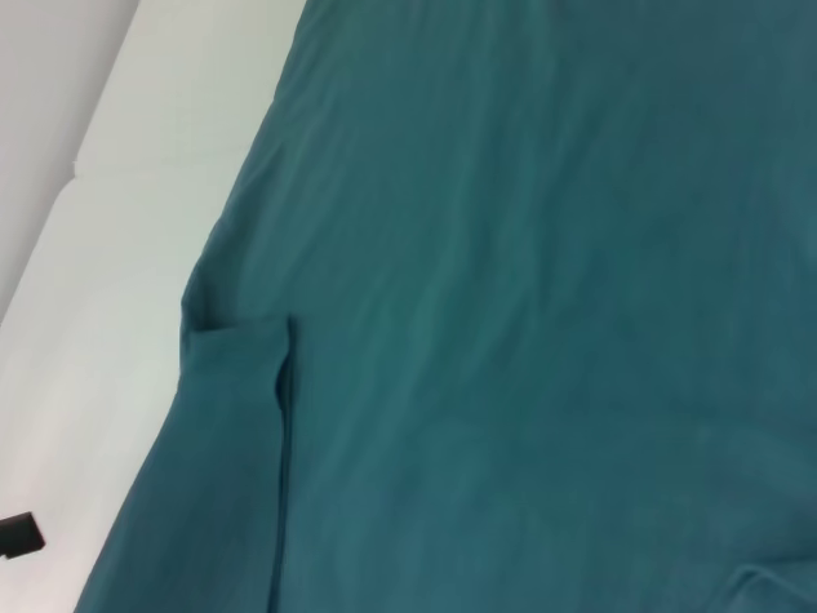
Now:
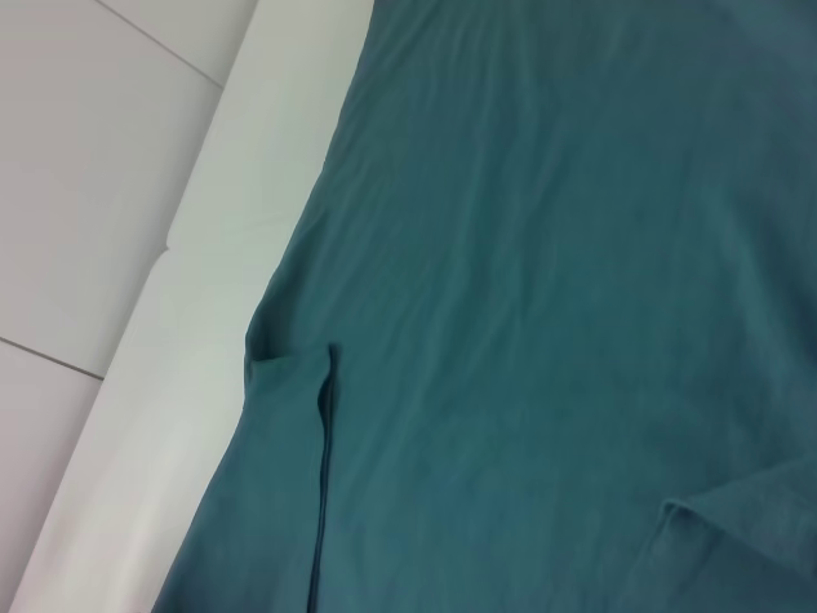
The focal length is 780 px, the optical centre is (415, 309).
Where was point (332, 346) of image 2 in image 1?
[291, 319]
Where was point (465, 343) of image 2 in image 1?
[464, 335]
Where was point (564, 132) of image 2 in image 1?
[591, 84]
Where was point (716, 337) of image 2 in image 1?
[803, 364]
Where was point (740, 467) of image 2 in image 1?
out of view
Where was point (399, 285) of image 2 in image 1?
[376, 253]
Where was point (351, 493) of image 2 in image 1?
[319, 502]
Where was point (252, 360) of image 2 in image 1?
[190, 329]
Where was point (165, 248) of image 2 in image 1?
[73, 175]
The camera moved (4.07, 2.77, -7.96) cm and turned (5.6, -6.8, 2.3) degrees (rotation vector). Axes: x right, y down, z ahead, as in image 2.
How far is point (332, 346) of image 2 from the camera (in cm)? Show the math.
Same point in image 1: (291, 319)
Lens distortion: small
Without the rotation = (291, 319) rotated by (-5.6, 6.8, -2.3) degrees = (386, 398)
Disparity in x = 386 − 332 = 54 px
Pixels from centre = 386 − 415 = -29 px
Depth = (focal length × move right − pixels from centre × move ahead) / disparity = (780 × 4.07 − (-29) × (-7.96)) / 54 = (3174.6 − 230.84) / 54 = 2943.76 / 54 = 54.5 cm
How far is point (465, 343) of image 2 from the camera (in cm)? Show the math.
Same point in image 1: (464, 335)
Lens distortion: small
Without the rotation = (464, 335) rotated by (-5.6, 6.8, -2.3) degrees = (561, 409)
Disparity in x = 561 − 465 = 96 px
Pixels from centre = 561 − 415 = 146 px
Depth = (focal length × move right − pixels from centre × move ahead) / disparity = (780 × 4.07 − 146 × (-7.96)) / 96 = (3174.6 − (-1162.16)) / 96 = 4336.76 / 96 = 45.2 cm
